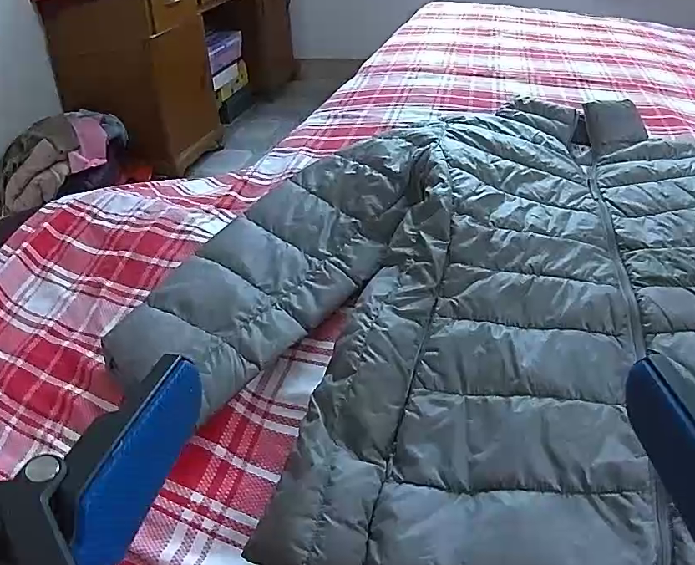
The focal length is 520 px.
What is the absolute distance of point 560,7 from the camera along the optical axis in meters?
1.958

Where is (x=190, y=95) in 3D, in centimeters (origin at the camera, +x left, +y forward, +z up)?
(59.1, 174.7, 66.3)

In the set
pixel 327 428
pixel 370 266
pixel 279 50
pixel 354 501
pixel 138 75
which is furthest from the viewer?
pixel 279 50

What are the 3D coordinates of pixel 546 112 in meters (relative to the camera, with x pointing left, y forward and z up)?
(-0.275, 0.648, 0.232)

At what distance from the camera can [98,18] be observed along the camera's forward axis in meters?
1.458

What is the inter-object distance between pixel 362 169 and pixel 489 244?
172 millimetres

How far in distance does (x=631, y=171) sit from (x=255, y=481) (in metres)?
0.528

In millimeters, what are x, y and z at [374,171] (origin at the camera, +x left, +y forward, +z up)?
(-28, 536, 116)

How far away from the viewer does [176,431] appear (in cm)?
11.0

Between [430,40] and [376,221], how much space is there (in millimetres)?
780

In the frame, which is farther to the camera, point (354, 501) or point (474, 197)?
point (474, 197)

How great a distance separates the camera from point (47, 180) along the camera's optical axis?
1465 millimetres

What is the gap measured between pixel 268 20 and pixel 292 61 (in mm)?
349

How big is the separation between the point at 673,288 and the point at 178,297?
17.01 inches

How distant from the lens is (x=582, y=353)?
365 mm

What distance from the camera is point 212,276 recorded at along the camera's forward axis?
44.7 cm

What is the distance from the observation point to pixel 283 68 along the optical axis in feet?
7.894

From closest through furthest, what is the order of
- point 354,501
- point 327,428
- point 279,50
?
point 354,501, point 327,428, point 279,50

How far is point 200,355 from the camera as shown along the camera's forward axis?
374mm

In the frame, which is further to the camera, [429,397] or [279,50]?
[279,50]

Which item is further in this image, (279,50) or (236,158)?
(279,50)

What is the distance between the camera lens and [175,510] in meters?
0.312

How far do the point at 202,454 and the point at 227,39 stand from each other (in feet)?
6.548
